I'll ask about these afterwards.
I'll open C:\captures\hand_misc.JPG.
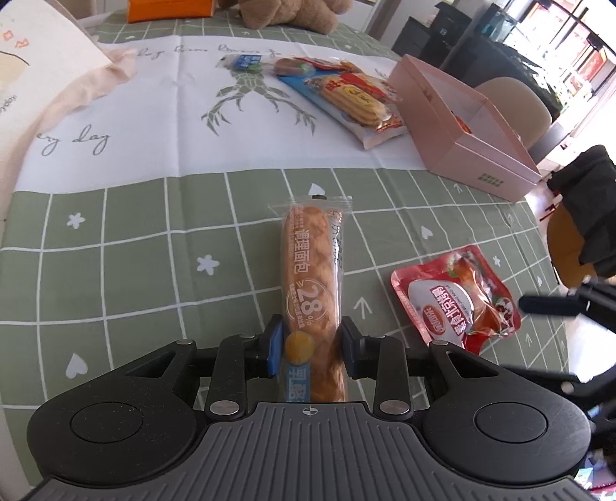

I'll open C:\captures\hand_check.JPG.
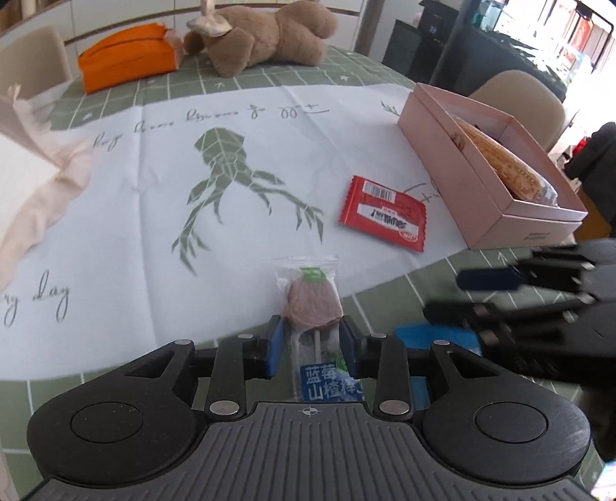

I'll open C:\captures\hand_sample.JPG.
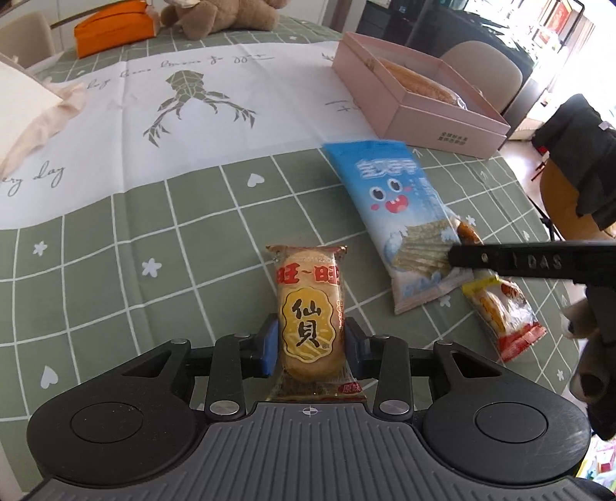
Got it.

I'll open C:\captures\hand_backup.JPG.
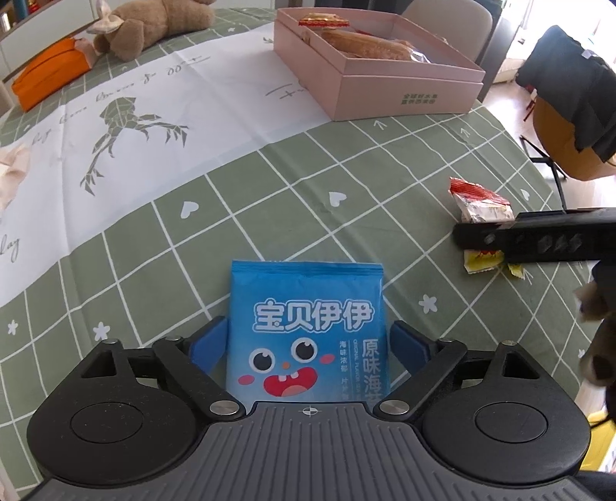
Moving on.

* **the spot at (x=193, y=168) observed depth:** 21 centimetres
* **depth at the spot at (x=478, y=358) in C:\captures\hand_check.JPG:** 8 centimetres
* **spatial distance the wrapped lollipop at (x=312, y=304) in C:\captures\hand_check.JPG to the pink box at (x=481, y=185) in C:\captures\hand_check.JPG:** 18 centimetres
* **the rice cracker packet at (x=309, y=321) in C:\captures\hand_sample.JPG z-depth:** 14 centimetres
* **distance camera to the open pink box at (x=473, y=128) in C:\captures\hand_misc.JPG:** 42 centimetres
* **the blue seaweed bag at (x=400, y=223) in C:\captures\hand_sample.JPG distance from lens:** 20 centimetres
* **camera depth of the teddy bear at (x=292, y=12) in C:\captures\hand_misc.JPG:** 37 centimetres
